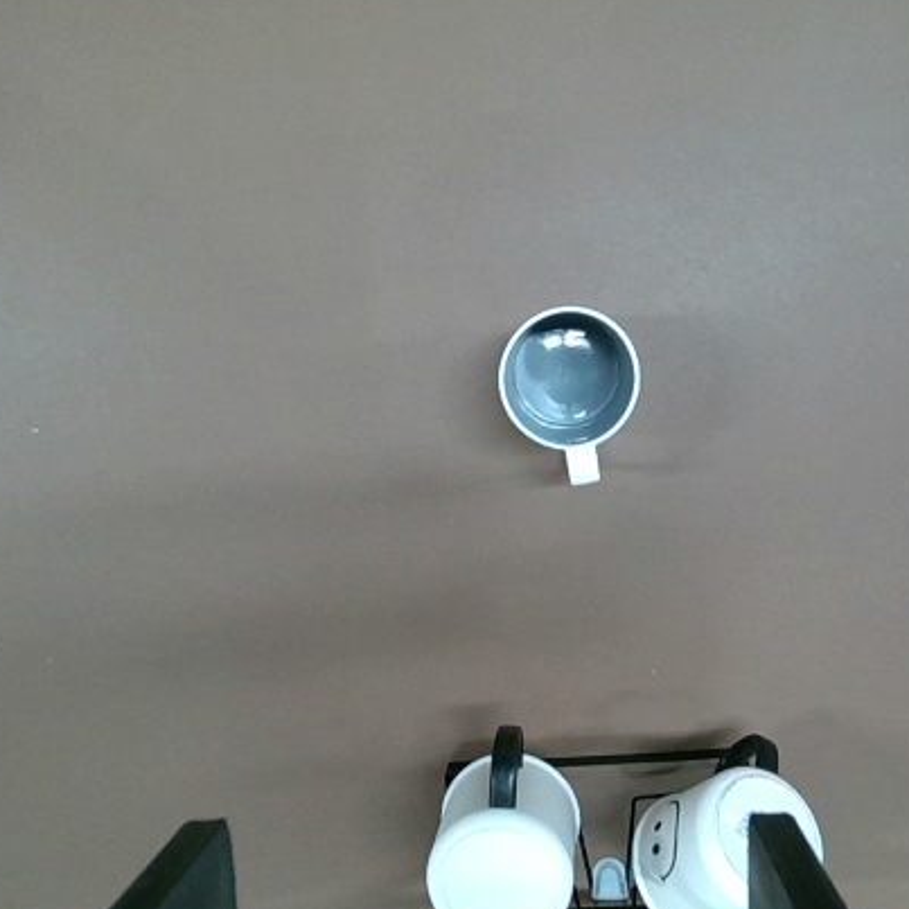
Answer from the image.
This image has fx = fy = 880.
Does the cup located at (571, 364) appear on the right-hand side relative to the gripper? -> yes
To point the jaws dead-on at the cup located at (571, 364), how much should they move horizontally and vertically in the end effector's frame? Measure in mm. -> Move the gripper 29 mm to the right and 109 mm up.
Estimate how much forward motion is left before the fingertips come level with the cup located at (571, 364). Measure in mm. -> The cup located at (571, 364) is 414 mm ahead.
